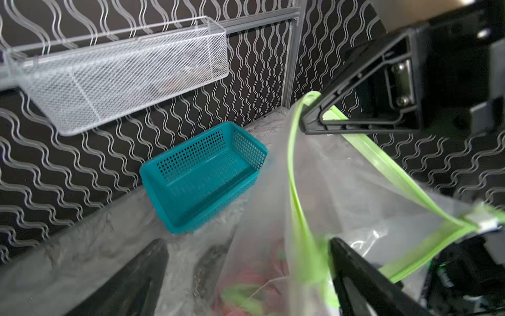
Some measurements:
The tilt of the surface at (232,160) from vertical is 89 degrees.
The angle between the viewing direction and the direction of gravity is 43 degrees.
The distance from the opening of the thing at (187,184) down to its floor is 4.1 inches.
